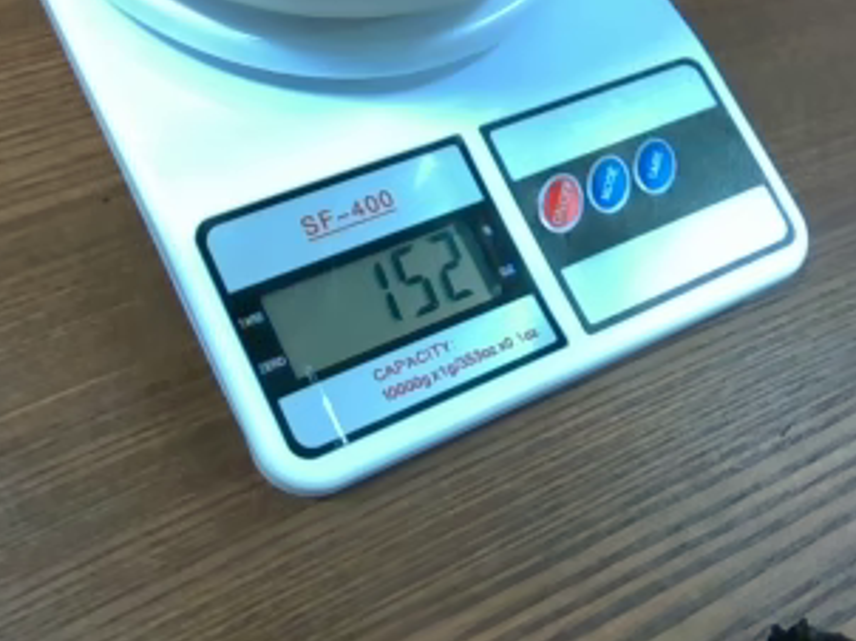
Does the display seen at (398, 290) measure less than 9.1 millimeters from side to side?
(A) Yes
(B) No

(B)

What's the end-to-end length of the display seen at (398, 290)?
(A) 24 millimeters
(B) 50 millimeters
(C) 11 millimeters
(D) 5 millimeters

(B)

